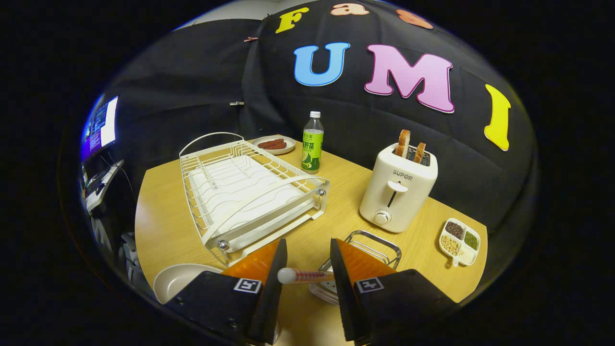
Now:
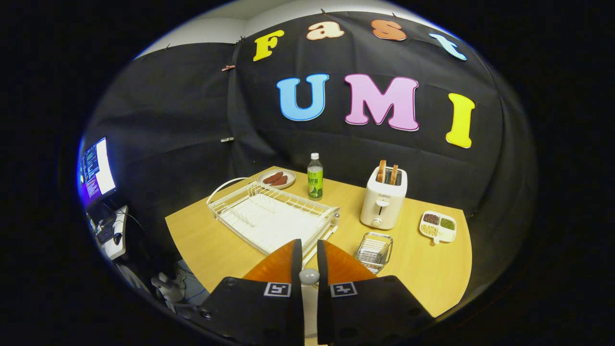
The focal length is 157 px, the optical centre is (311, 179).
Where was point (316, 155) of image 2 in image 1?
[317, 113]
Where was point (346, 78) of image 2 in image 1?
[369, 47]
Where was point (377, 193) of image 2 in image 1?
[392, 169]
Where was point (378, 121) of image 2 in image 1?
[405, 94]
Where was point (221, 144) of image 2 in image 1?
[229, 108]
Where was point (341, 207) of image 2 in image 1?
[336, 186]
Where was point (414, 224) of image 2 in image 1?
[432, 234]
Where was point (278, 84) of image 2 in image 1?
[296, 51]
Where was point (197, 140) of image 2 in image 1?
[205, 101]
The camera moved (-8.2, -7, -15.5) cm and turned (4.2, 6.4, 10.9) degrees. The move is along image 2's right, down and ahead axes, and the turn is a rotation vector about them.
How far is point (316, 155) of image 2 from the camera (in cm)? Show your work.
Match in image 1: (317, 113)
Lens distortion: too large to triangulate
Estimated depth: about 55.7 cm
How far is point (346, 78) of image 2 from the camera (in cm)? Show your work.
Match in image 1: (369, 47)
Lens distortion: too large to triangulate
Estimated depth: about 55.5 cm
